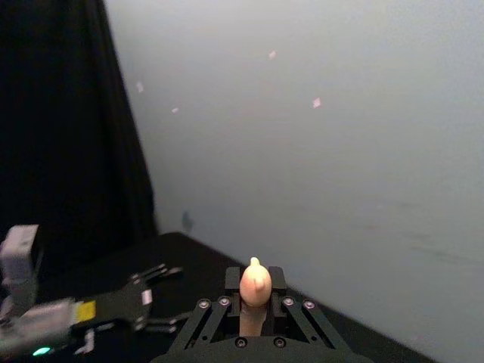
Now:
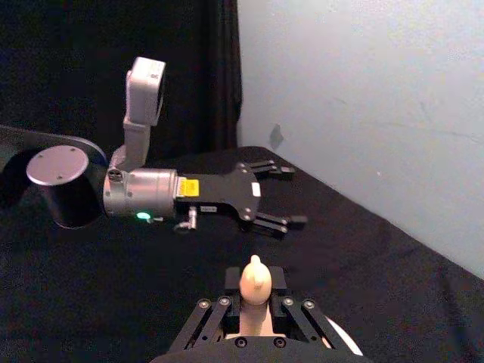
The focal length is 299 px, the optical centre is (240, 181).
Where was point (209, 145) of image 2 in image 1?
[130, 238]
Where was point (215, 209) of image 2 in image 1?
[111, 325]
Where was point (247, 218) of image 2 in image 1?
[139, 327]
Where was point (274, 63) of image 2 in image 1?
[171, 160]
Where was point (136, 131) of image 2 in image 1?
[17, 287]
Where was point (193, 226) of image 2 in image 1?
[90, 349]
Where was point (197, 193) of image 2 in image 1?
[92, 315]
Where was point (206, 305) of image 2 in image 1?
on the gripper
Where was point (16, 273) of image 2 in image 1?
out of view
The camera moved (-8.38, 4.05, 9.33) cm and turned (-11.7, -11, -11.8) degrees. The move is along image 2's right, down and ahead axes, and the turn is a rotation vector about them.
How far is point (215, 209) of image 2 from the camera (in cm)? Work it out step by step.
Same point in image 1: (111, 325)
Lens distortion: small
Without the rotation = (111, 325) rotated by (11.7, 11, 11.8) degrees = (163, 230)
Disparity in x = 163 - 215 = -52 px
Pixels from centre = 163 - 240 = -77 px
Depth = (focal length * move right - pixels from centre * move ahead) / disparity = (299 * (-8.38) - (-77) * 9.33) / (-52) = (-2505.62 - (-718.41)) / (-52) = -1787.21 / (-52) = 34.4 cm
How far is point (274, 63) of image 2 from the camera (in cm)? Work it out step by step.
Same point in image 1: (171, 160)
Lens distortion: small
Without the rotation = (171, 160) rotated by (11.7, 11, 11.8) degrees = (240, 90)
Disparity in x = 240 - 274 = -34 px
Pixels from centre = 240 - 240 = 0 px
Depth = (focal length * move right - pixels from centre * move ahead) / disparity = (299 * (-8.38) - 0 * 9.33) / (-34) = (-2505.62 - 0) / (-34) = -2505.62 / (-34) = 73.7 cm
